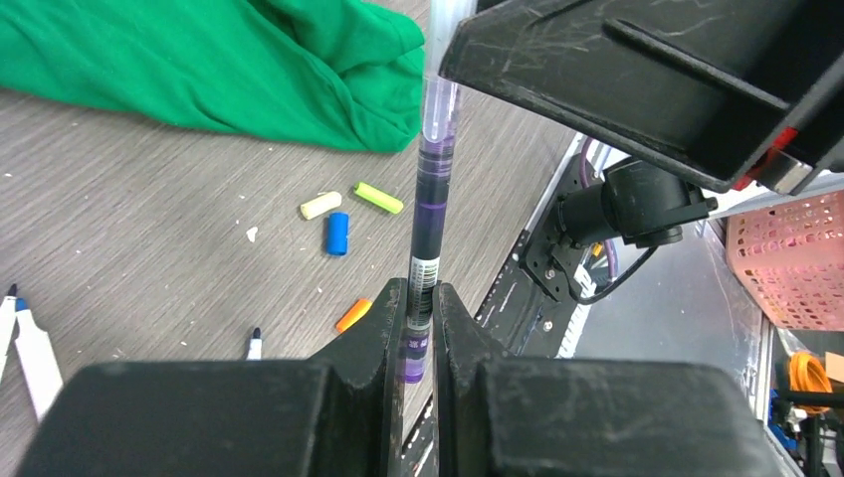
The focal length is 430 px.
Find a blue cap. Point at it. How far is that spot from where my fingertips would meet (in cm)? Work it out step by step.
Where the fingertips would meet: at (414, 292), depth: about 14.9 cm
Blue cap: at (338, 219), depth: about 32.8 cm
Forward = object depth - fingertip depth = 32.8 - 14.9 = 17.9 cm
Right of the fingertips: about -6.0 cm
Down from the fingertips: about -3.5 cm
Distance = sqrt(forward^2 + right^2 + down^2) = sqrt(17.9^2 + (-6.0)^2 + (-3.5)^2) = 19.2 cm
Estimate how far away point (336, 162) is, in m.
0.352
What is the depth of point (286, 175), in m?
0.324
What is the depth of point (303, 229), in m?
0.323
